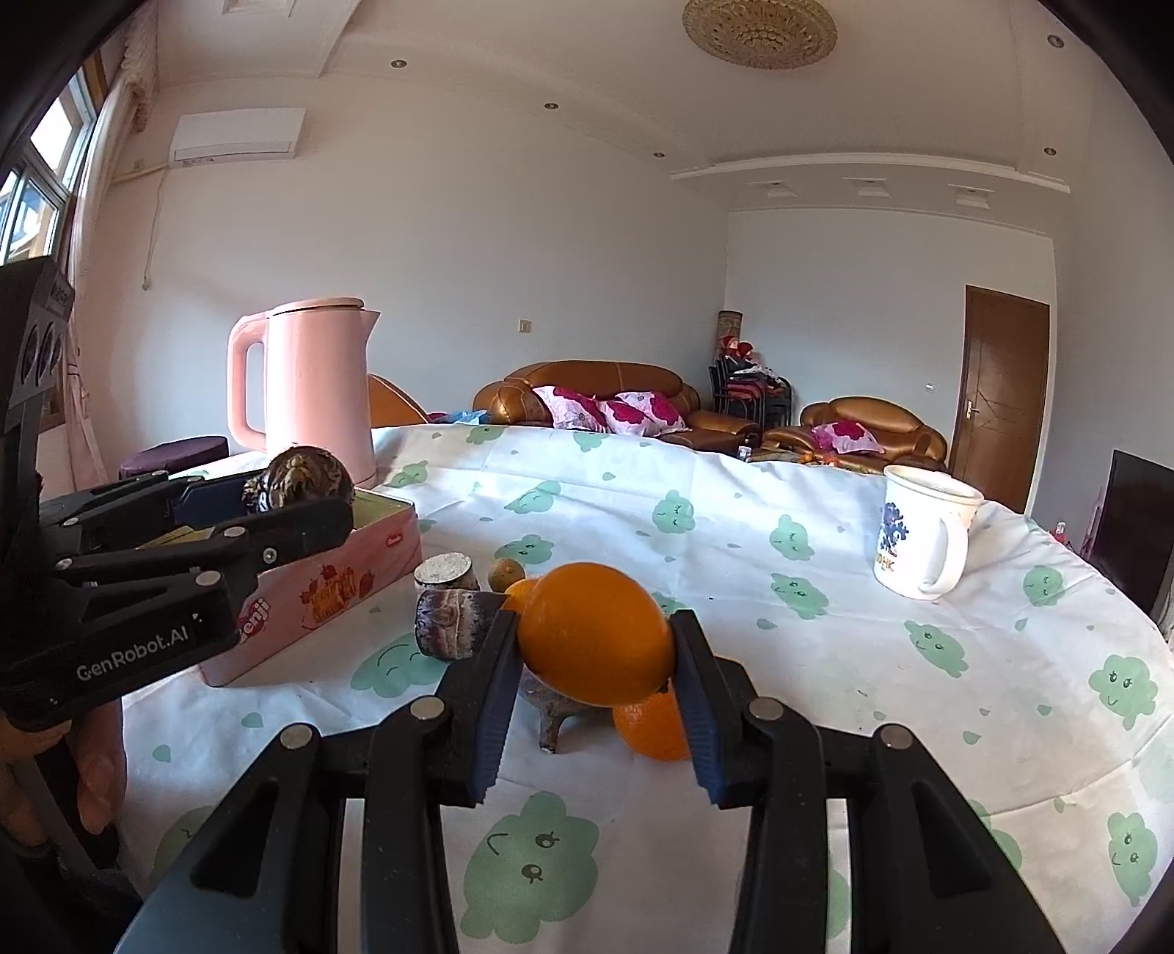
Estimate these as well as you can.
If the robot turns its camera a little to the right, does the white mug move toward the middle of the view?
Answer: yes
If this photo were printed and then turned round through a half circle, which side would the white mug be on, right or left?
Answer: left
